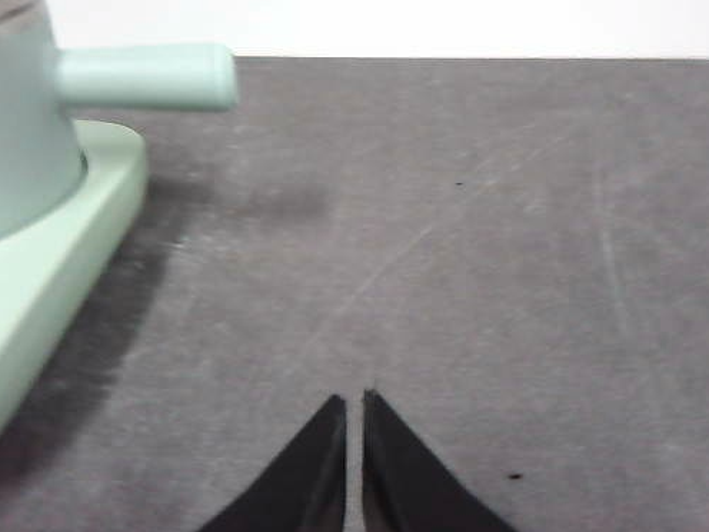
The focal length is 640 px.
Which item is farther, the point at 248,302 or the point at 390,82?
the point at 390,82

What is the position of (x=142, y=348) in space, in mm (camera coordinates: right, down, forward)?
(-102, 39, 309)

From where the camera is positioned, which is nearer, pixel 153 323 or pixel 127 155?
pixel 153 323

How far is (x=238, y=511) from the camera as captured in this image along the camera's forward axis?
81 mm

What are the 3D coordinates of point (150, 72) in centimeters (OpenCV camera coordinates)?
(-9.3, -8.8, 29.4)

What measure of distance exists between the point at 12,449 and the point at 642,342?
0.933ft

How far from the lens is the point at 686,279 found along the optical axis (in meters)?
0.357

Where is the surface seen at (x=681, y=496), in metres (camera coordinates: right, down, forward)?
(0.122, 0.086, 0.243)

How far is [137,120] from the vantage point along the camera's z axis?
541 mm

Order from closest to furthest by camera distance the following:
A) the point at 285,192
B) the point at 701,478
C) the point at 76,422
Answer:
the point at 701,478, the point at 76,422, the point at 285,192

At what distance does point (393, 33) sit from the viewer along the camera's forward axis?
0.679 metres

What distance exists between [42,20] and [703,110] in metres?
0.525

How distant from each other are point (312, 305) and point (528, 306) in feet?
0.370

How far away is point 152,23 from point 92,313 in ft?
1.493

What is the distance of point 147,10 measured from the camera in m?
0.673

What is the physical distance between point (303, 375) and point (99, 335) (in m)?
0.105

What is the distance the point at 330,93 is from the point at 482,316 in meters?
0.341

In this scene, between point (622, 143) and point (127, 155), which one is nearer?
point (127, 155)

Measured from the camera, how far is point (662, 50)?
2.224 feet

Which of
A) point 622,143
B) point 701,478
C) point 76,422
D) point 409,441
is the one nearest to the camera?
point 409,441

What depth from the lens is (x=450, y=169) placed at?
0.472m

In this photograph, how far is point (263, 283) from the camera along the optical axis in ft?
1.160

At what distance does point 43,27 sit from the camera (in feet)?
0.931
